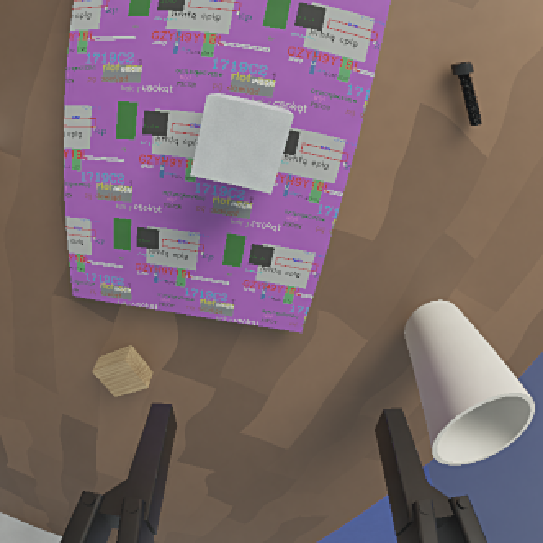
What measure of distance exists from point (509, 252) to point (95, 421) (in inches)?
15.27

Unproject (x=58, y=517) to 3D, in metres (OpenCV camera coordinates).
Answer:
(-0.371, 0.420, 0.460)

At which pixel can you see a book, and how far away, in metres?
(154,84), 0.165 metres

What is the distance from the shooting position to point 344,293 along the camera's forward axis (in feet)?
0.79

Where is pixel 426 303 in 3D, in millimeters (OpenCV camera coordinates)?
(110, 21, 246)

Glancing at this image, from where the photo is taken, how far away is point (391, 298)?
0.24m

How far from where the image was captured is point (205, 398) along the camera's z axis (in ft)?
0.95

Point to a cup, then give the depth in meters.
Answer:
(463, 385), 0.171 meters

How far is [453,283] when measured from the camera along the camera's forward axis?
0.24 m

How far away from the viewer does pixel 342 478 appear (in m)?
0.36

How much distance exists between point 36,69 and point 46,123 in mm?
35

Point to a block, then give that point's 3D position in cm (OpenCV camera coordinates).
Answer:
(241,141), at (-1.2, -5.5, 14.8)

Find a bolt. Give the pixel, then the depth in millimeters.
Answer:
[468,92], 169 millimeters

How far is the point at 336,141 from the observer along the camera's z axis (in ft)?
0.60

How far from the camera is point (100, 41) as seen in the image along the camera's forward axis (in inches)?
5.94

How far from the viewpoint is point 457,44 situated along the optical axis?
0.16m
